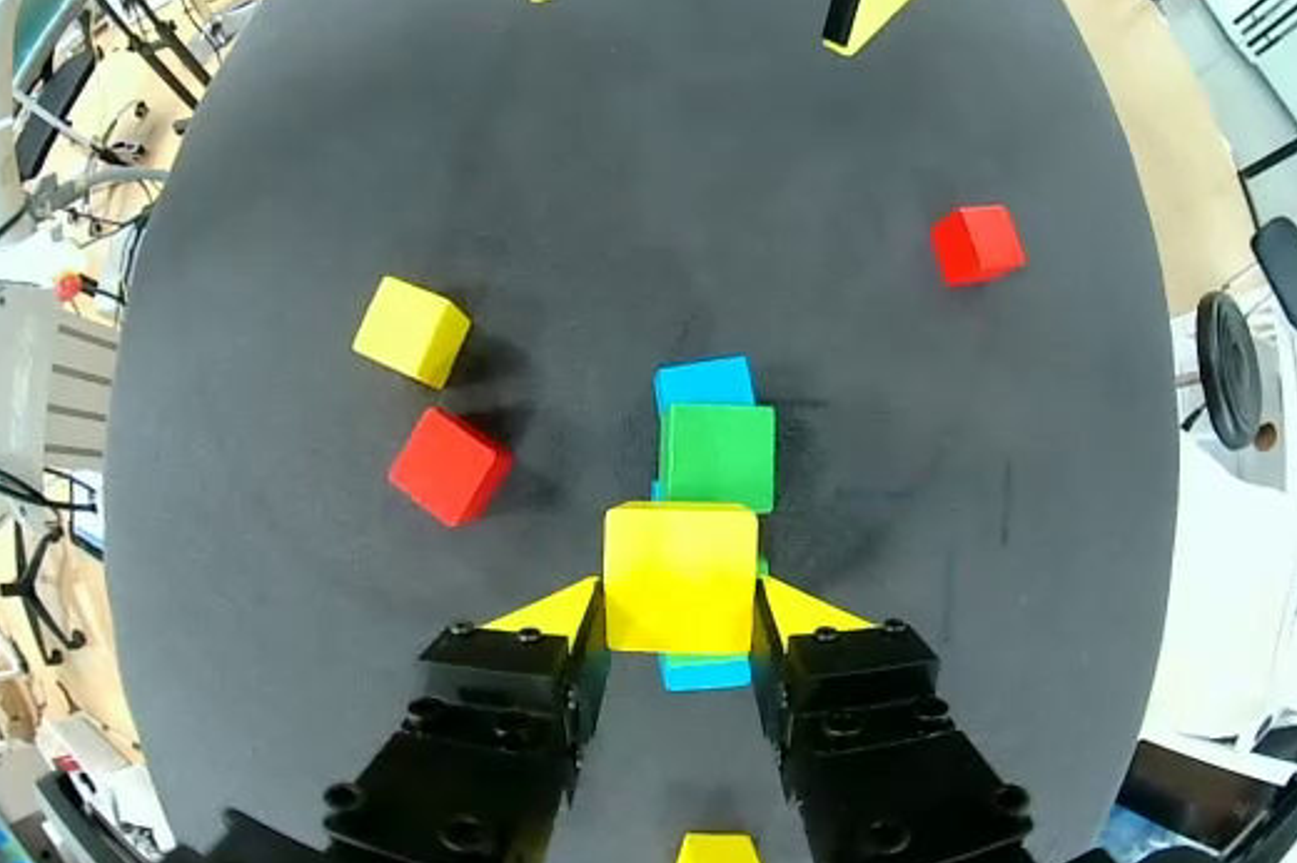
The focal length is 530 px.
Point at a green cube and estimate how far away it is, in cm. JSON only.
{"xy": [717, 447], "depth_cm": 14.4}
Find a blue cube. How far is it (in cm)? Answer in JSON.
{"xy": [717, 380], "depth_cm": 17.7}
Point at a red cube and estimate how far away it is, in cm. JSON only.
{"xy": [450, 467], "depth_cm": 16.0}
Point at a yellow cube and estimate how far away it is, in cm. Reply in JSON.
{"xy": [412, 330], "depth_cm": 16.5}
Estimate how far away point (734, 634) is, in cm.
9.2
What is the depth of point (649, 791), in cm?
17.8
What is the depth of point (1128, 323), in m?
0.25
